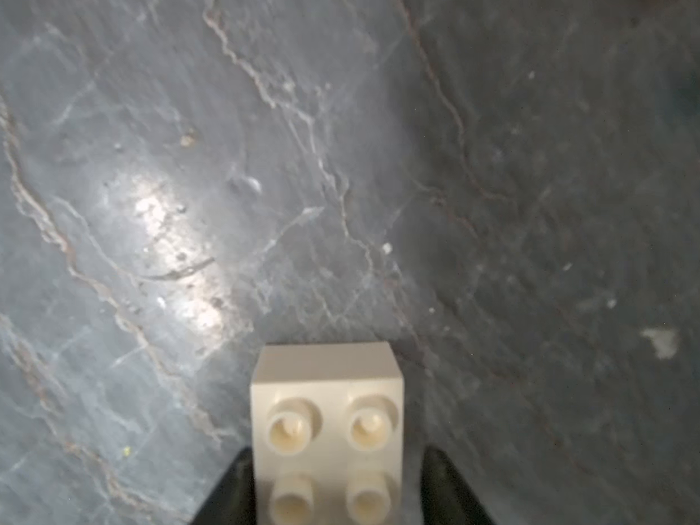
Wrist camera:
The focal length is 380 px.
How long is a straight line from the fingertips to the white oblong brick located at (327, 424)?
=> ~0.026 m
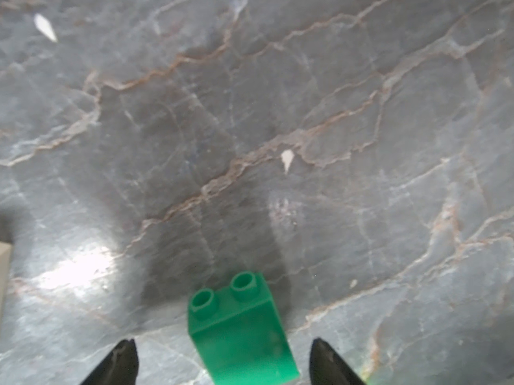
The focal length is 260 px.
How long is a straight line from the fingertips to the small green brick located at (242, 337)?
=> ~0.007 m
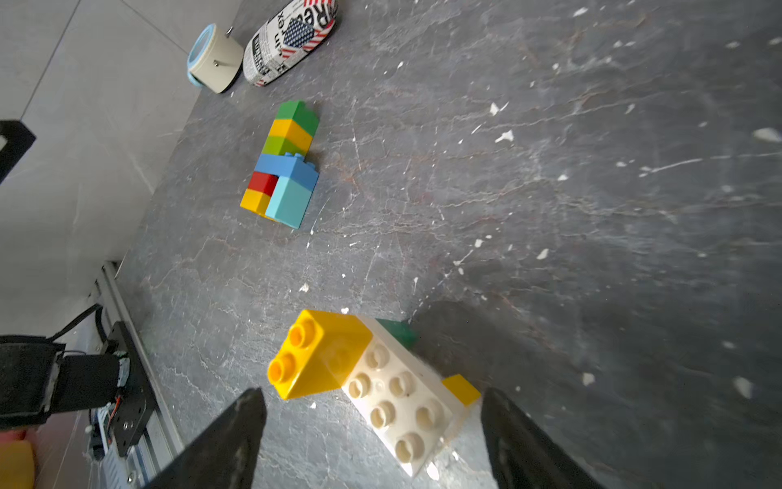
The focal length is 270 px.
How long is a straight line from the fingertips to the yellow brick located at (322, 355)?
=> ~0.029 m
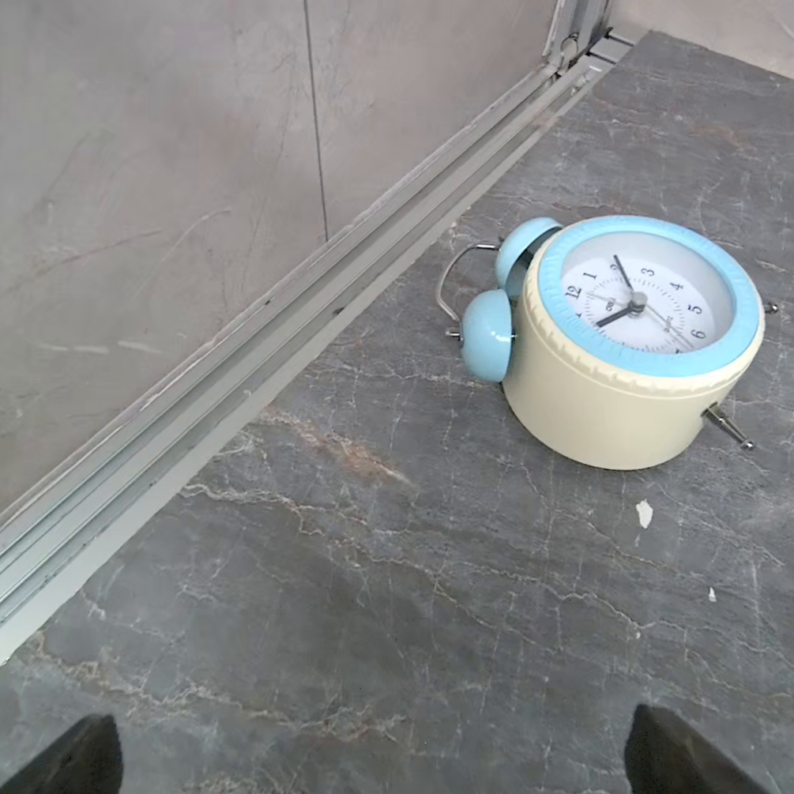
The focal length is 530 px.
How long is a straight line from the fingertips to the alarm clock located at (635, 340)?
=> ~0.154 m
